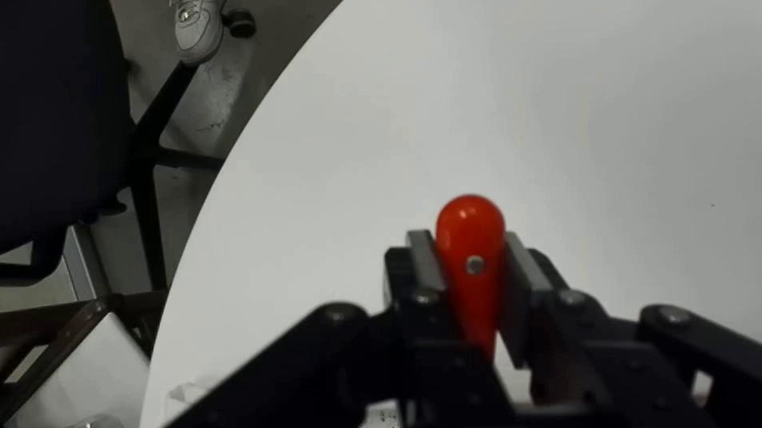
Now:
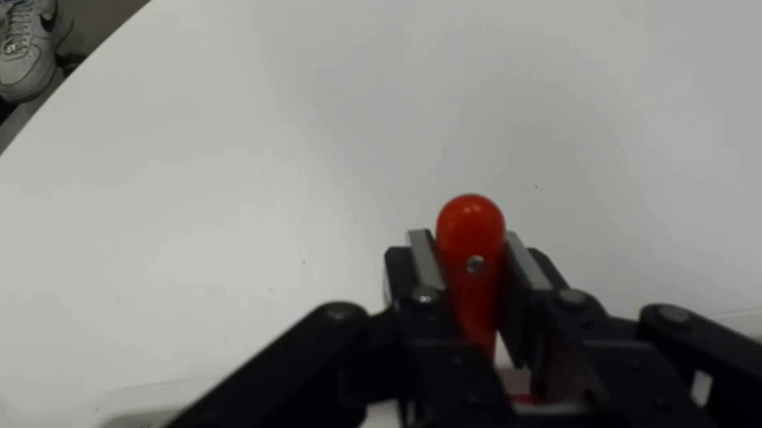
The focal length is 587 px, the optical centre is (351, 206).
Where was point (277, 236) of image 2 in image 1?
hidden
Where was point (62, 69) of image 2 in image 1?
[229, 28]
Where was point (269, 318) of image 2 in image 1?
hidden
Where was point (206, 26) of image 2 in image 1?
[369, 51]
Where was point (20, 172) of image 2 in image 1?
[231, 195]
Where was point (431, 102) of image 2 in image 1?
[594, 118]
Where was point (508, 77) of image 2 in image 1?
[678, 88]
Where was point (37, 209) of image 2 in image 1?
[249, 227]
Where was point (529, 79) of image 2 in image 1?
[703, 88]
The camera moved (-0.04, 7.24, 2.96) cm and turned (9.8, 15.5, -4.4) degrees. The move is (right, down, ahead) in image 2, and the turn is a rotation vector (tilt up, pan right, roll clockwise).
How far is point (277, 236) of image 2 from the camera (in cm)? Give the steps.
Match in image 1: hidden, so can't triangulate
Estimated depth ~ 31.1 cm
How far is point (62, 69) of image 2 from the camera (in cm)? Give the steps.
Match in image 1: (229, 28)
Lens distortion: small
With the camera's turn undone = (229, 28) rotated by (-9.8, -15.5, 4.4) degrees = (69, 107)
Parallax in y = 107 - 69 = 38 px
Pixels from centre = 107 - 206 = -99 px
Depth = (focal length * move down - pixels from centre * move ahead) / parallax = (587 * 7.24 - (-99) * 2.96) / 38 = (4249.88 - (-293.04)) / 38 = 4542.92 / 38 = 119.6 cm
